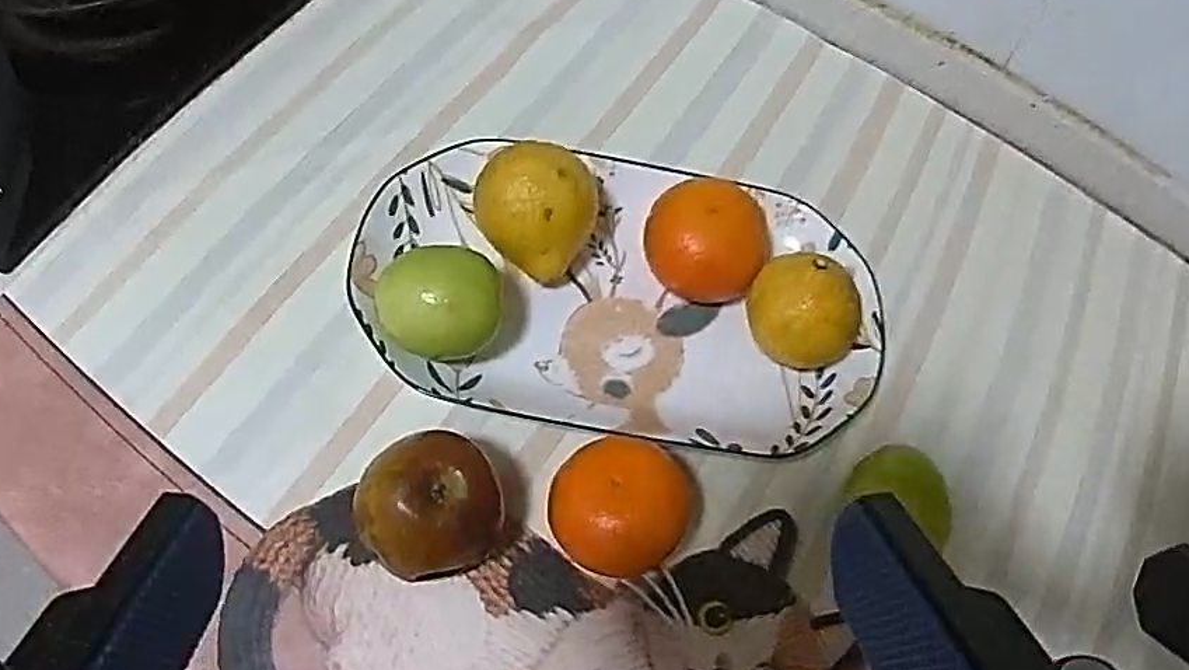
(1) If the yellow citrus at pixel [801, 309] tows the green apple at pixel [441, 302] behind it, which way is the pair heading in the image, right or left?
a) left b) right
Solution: b
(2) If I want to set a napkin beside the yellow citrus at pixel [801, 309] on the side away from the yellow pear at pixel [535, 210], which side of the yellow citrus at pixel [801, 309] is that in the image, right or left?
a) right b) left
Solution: a
